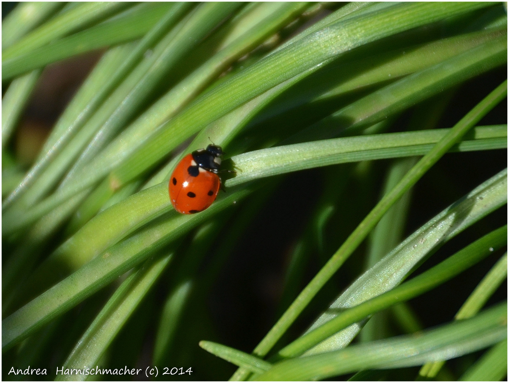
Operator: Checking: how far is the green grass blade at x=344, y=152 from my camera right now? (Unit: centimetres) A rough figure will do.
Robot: 6 cm
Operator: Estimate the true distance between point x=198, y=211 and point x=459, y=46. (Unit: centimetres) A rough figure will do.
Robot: 3 cm
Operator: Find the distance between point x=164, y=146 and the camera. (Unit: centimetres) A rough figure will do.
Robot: 6 cm
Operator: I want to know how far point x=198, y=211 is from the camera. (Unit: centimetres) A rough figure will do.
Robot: 6 cm
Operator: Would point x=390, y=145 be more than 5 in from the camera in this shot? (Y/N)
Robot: N
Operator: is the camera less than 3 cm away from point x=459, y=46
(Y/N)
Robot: N
